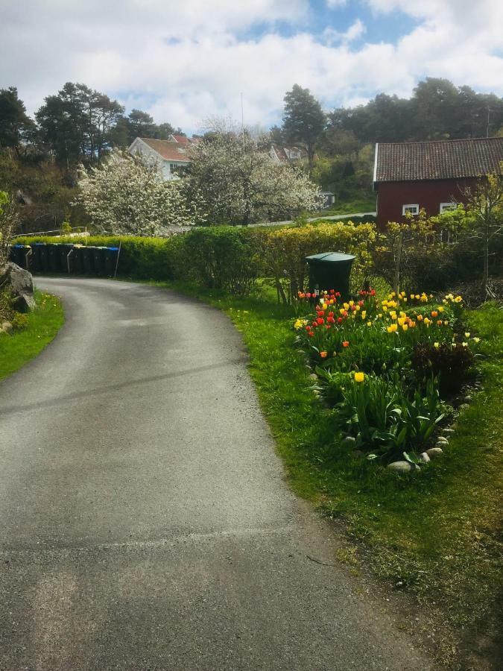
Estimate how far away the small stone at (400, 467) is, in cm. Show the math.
Edge pixels: (386, 467), (413, 467)
Physical size ≈ 24.6 cm
Size in the image = 413 - 386 = 27 px
Focal length ≈ 510 px
Depth = focal length · physical size / size in the image = 510 · 24.6 / 27 = 464.7 cm
